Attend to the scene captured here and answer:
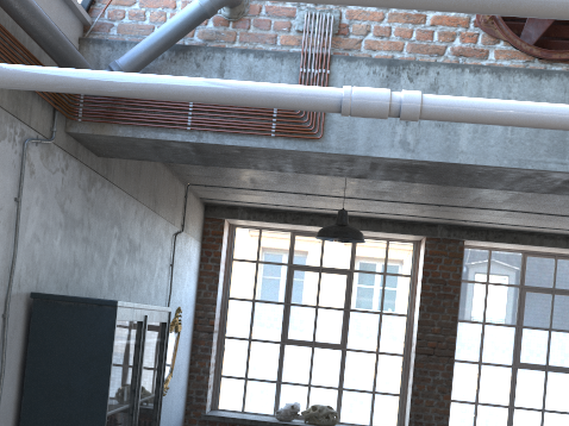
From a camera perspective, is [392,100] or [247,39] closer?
[392,100]

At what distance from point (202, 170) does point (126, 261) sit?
7.96 ft

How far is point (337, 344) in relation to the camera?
632 inches

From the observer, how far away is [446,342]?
15.2 meters

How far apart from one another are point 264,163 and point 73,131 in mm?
1475

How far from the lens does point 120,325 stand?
691cm

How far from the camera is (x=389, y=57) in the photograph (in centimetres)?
732

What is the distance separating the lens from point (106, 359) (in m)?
6.53

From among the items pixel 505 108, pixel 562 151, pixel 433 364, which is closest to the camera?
pixel 505 108

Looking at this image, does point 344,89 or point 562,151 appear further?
point 562,151

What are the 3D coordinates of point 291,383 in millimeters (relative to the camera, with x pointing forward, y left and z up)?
(15993, -99, -2598)

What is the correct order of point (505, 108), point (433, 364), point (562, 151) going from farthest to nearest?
point (433, 364), point (562, 151), point (505, 108)

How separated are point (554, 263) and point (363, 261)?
281cm

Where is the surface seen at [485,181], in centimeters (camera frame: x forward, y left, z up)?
(780, -144, 22)

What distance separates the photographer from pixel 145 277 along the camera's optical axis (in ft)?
36.0

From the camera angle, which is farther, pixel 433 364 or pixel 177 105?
pixel 433 364

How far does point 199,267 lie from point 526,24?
8.77m

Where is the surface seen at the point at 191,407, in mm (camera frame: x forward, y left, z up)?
(15271, 1364, -2848)

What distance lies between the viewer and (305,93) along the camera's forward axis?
3.95m

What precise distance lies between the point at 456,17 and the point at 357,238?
3.57 m

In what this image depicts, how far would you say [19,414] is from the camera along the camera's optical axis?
6.67 m

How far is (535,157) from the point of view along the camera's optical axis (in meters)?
7.10

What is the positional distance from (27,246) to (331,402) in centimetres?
1005
